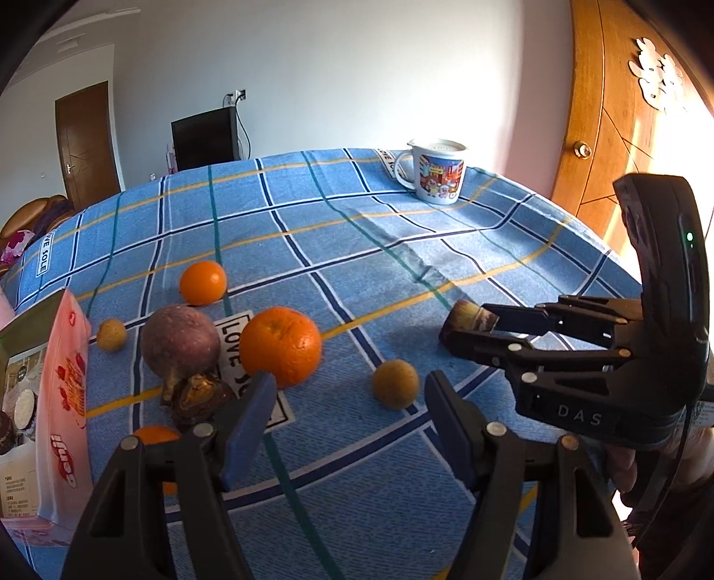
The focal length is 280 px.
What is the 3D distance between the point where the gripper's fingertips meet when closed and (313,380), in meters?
0.033

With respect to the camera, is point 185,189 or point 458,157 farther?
point 458,157

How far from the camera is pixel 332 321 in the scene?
0.627ft

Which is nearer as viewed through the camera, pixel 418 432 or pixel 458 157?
pixel 418 432

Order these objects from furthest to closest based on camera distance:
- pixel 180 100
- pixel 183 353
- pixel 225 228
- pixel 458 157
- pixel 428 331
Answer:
pixel 180 100 > pixel 458 157 > pixel 225 228 > pixel 428 331 > pixel 183 353

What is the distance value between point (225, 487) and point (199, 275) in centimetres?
16.9

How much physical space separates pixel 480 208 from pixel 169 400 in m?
0.453

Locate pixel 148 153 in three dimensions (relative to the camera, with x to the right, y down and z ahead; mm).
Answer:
(-2186, -1652, 2019)

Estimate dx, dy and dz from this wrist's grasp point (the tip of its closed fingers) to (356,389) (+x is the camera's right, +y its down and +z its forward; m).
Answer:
(0.004, 0.013, 0.021)

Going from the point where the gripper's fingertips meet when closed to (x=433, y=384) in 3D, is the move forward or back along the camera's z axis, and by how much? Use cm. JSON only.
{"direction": "back", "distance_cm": 2.7}

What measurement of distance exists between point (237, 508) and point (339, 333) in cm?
12.5

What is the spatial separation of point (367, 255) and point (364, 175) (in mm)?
228

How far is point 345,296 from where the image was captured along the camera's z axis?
0.695 ft

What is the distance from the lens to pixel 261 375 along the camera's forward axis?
0.106 meters

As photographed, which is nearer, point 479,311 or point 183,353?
point 183,353

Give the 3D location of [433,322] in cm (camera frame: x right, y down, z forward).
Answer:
(6.1, 1.3, 19.3)

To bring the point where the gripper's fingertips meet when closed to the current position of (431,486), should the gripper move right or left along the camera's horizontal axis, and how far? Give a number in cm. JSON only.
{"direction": "right", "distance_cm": 4.0}

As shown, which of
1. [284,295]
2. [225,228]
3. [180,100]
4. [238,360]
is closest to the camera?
[238,360]

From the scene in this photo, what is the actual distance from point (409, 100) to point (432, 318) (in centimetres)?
115.3

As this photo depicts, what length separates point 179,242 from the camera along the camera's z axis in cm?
27.6

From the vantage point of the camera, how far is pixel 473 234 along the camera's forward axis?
1.047ft

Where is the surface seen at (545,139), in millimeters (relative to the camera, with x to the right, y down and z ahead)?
(714, -605, 661)

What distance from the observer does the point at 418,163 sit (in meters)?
0.372

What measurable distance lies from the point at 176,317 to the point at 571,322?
0.239 m

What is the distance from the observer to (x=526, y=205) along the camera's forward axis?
0.332m

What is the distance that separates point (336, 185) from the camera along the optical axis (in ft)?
1.281

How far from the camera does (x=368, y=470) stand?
4.50 inches
